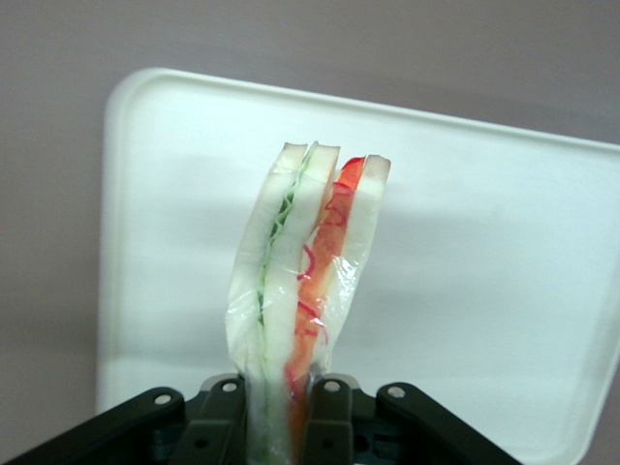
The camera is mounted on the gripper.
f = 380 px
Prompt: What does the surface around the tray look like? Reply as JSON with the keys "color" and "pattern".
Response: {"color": "grayish", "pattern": "plain"}

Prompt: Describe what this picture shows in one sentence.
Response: A black gripper holds a clear-wrapped sandwich with green and orange-red fillings above a white tray on a plain grayish surface.

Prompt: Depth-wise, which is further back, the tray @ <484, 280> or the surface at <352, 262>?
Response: The tray @ <484, 280>

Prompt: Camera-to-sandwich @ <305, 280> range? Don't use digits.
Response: One hundred twenty-six millimetres

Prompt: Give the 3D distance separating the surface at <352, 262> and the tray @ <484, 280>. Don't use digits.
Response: One hundred ninety-four millimetres

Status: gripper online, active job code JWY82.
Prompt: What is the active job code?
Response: JWY82

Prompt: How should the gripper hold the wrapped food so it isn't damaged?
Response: Gently, without squeezing hard

